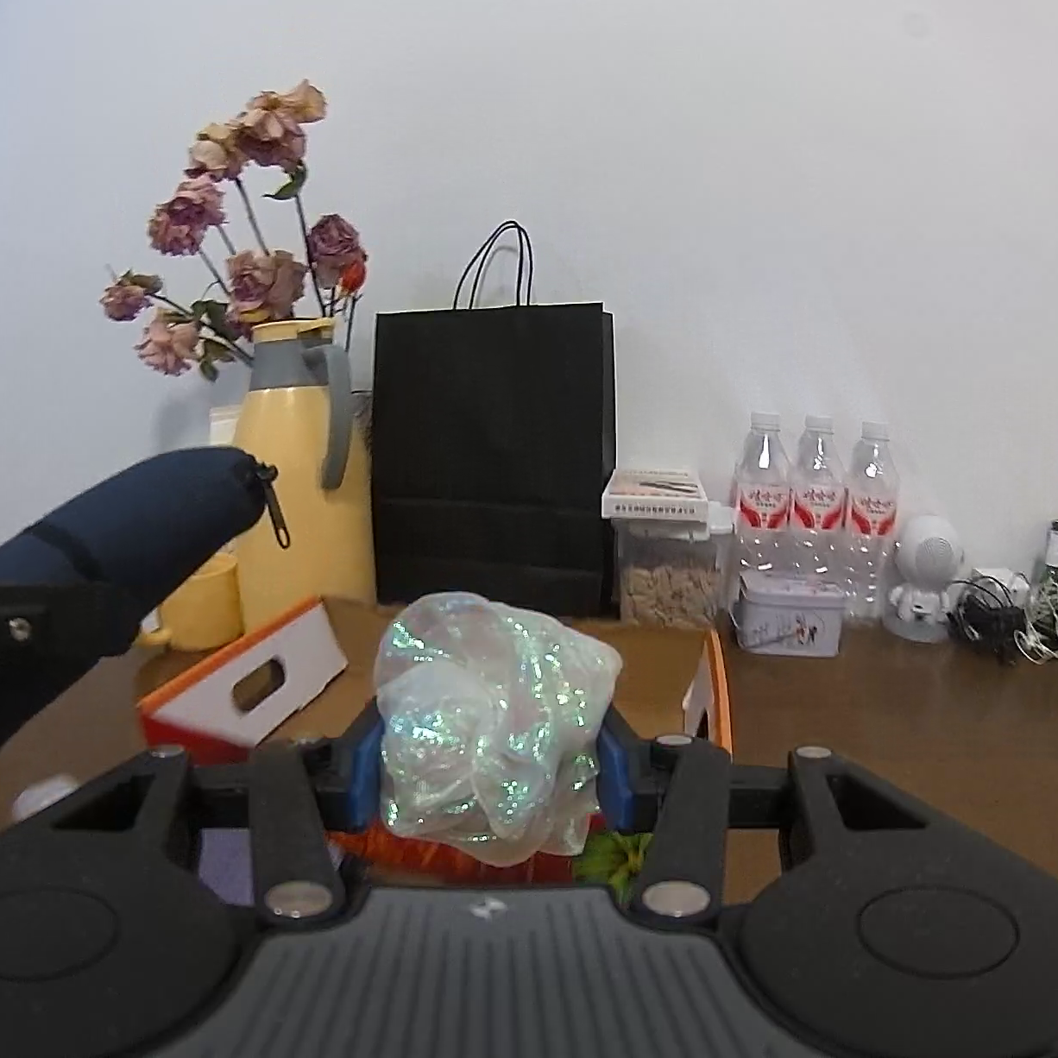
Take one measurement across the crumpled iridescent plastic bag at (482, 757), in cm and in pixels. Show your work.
Physical span ≈ 5.0 cm
Edge pixels: (466, 853), (509, 607)
Apparent span = √((509 - 466)² + (853 - 607)²) = 250 px
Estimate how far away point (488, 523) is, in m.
0.67
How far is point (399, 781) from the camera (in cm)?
11.3
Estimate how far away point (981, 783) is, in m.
0.34
